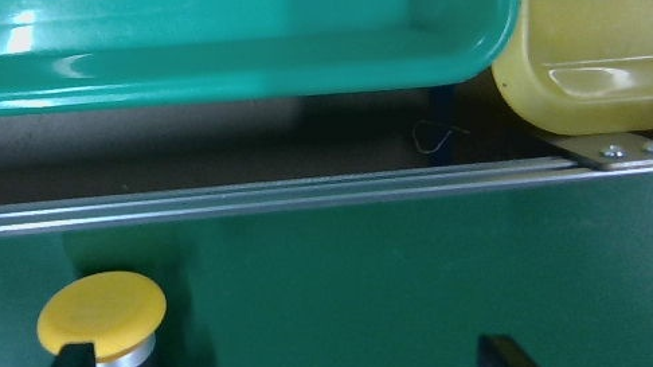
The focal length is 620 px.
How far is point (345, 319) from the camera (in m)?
0.22
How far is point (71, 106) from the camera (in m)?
0.24
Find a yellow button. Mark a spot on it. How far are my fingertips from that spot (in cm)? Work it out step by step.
Where the fingertips would meet: at (282, 352), depth ≈ 16.0 cm
Yellow button: at (109, 309), depth ≈ 19.2 cm
Ahead = object depth - fingertip depth = 19.2 - 16.0 = 3.2 cm
Right of the fingertips ≈ -5.1 cm
Down from the fingertips ≈ -0.2 cm
Straight-line distance = √(ahead² + right² + down²) = √(3.2² + (-5.1)² + (-0.2)²) = 6.0 cm
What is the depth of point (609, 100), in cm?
24.1
